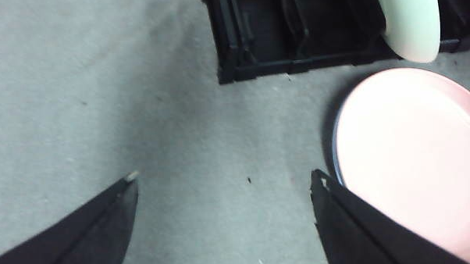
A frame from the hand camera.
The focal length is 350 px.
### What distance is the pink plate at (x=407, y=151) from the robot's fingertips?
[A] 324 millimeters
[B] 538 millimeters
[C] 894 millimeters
A

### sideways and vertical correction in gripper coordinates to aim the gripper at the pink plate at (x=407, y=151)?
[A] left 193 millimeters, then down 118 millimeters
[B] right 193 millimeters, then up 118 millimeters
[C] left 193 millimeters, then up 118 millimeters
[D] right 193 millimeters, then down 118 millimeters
D

